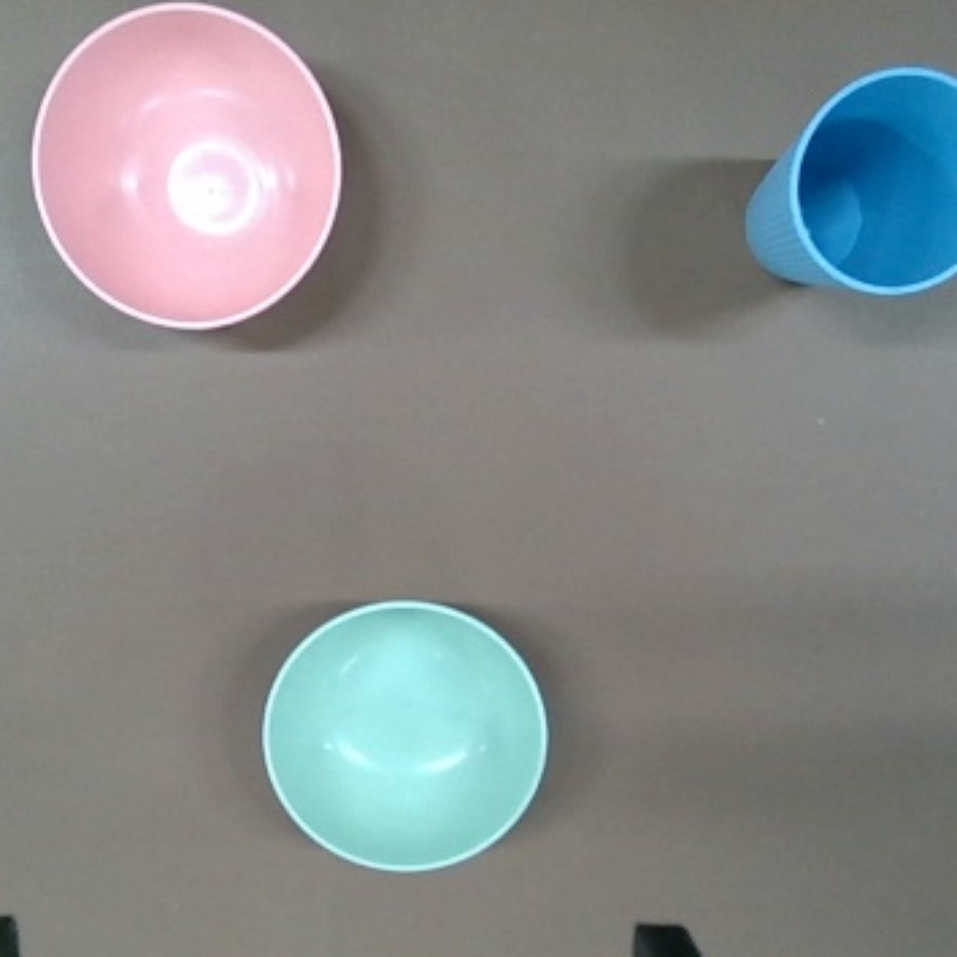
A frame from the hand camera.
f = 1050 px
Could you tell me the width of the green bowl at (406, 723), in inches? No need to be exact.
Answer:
5 inches
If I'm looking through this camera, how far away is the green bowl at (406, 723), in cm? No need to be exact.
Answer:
55 centimetres
